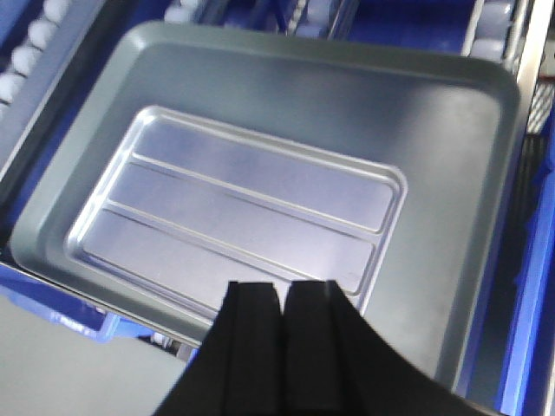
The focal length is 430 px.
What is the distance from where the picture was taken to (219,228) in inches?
12.15

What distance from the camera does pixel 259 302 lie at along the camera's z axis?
3.79 inches

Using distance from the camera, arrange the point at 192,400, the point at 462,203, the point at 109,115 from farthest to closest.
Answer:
1. the point at 109,115
2. the point at 462,203
3. the point at 192,400

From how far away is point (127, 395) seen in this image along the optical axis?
3.683 ft

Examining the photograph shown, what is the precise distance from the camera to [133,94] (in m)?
0.382

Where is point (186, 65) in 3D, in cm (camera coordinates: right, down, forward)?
(-8.0, -11.3, 38.1)

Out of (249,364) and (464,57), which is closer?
(249,364)

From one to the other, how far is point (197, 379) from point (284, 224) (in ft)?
0.744

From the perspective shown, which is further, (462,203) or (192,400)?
(462,203)

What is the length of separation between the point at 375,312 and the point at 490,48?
249mm

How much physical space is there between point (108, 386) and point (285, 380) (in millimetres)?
1241

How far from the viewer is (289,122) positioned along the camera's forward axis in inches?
12.99

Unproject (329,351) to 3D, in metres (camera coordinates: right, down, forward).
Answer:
(0.010, 0.030, 0.081)

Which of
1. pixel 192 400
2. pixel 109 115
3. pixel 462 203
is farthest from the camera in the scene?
pixel 109 115

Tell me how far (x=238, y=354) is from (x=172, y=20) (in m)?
0.415

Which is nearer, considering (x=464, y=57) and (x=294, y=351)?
(x=294, y=351)

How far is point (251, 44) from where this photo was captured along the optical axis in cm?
36.0

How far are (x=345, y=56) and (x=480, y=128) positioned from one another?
11.4 centimetres

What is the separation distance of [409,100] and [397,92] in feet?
0.039

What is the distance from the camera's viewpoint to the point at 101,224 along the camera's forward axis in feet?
1.102

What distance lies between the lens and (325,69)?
1.123 feet

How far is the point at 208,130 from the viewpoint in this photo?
0.347 meters

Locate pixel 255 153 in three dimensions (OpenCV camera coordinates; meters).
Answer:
(-0.016, -0.030, 0.328)
